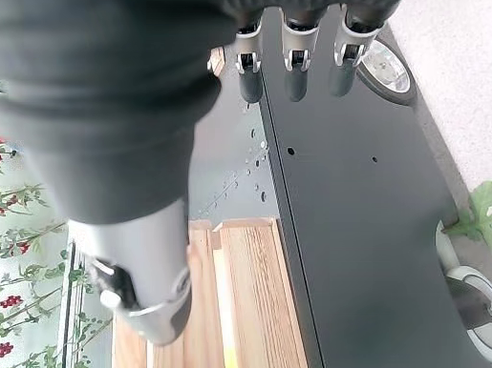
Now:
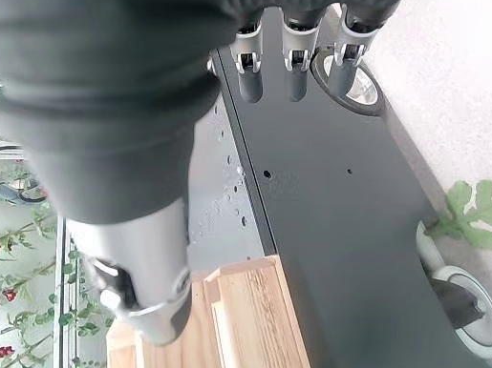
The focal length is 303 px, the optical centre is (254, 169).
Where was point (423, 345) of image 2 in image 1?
[433, 341]
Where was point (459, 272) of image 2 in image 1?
[474, 273]
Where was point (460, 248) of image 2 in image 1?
[478, 249]
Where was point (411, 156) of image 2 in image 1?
[437, 151]
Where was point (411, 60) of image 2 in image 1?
[451, 49]
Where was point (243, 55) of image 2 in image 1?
on the gripper
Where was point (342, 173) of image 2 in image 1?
[366, 161]
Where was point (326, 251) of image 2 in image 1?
[343, 236]
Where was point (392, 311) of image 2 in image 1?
[404, 304]
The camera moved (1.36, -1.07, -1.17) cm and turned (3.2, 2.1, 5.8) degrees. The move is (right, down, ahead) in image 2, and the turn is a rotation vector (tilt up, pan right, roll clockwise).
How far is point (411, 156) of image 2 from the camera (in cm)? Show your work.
Same point in image 1: (437, 151)
Lens distortion: small
Corrected for the turn = (437, 151) rotated by (-3.2, -2.1, -5.8) degrees = (420, 151)
Parallax in x = 420 - 411 = 9 px, too small to triangulate
Depth by eye ≈ 68.4 cm
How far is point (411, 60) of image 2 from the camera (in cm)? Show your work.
Same point in image 1: (451, 49)
Lens distortion: small
Corrected for the turn = (451, 49) rotated by (-3.2, -2.1, -5.8) degrees = (420, 53)
Parallax in x = 420 - 411 = 9 px, too small to triangulate
Depth by eye ≈ 69.6 cm
